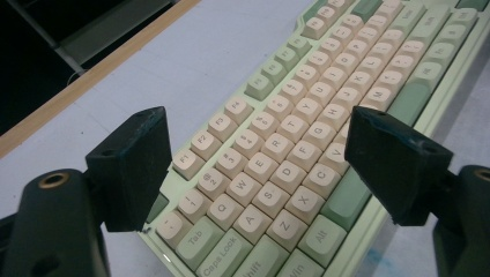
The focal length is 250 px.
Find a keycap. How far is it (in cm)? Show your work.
Position in the image: (277, 167)
Edge pixels: (278, 169), (299, 183)
Span in the image = sqrt((299 - 278)^2 + (183 - 169)^2) = 25 px
True span ≈ 1.6 cm
Distance from the camera = focal length * true span / span in the image = 250 * 1.6 / 25 = 16.0 cm
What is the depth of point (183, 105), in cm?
27.3
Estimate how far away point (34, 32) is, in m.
1.224
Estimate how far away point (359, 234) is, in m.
0.136
